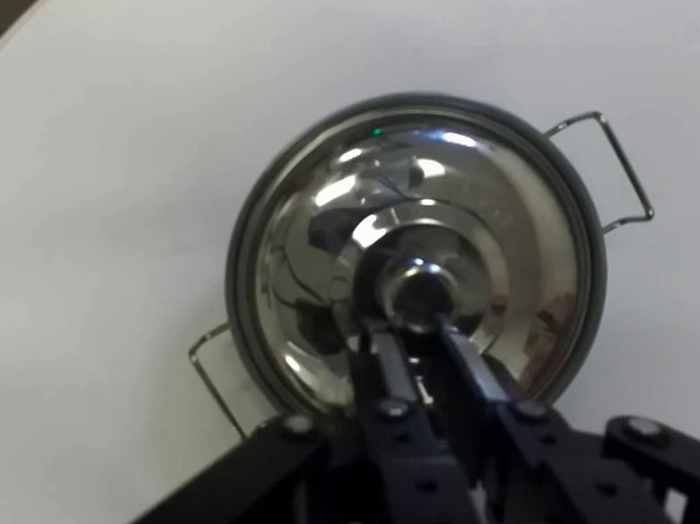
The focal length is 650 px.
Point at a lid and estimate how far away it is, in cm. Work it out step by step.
Location: (416, 216)
Endpoints: (228, 262), (601, 240)
Apparent size = √((601 - 228)² + (262 - 240)²) = 374 px
Physical size ≈ 10.0 cm
Depth = focal length × physical size / apparent size = 650 × 10.0 / 374 = 17.4 cm
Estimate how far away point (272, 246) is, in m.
0.18
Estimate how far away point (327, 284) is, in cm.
17.5
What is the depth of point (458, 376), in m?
0.15
